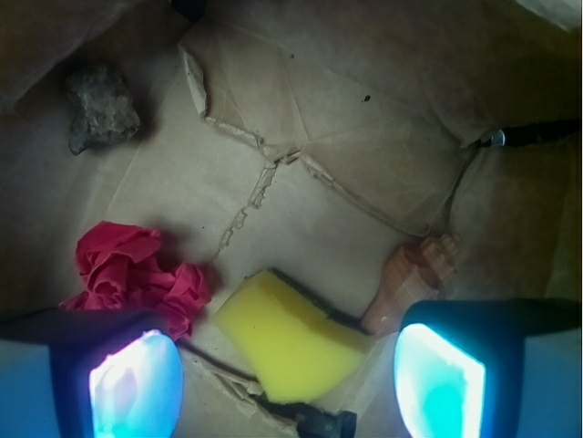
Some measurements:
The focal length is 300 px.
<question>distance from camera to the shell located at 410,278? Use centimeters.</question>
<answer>12.9 centimeters</answer>
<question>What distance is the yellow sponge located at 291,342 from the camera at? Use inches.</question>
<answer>4.7 inches</answer>
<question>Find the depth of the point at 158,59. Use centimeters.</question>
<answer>14.7 centimeters</answer>
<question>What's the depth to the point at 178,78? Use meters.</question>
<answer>0.150 meters</answer>
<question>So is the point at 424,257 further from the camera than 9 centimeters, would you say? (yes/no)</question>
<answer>yes</answer>
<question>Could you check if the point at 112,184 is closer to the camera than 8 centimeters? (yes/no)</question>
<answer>no</answer>
